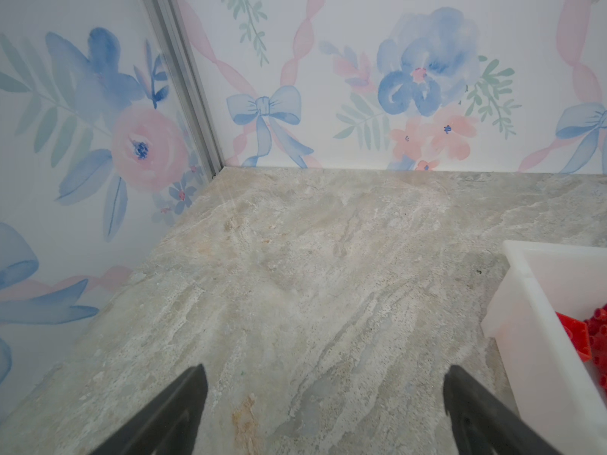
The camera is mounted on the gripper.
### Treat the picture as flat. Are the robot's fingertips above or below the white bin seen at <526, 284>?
Below.

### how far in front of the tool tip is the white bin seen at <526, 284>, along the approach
3.2 inches.

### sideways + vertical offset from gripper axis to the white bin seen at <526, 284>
Right by 5.6 inches / down by 1.0 inches.

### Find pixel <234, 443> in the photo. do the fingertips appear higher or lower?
Higher.

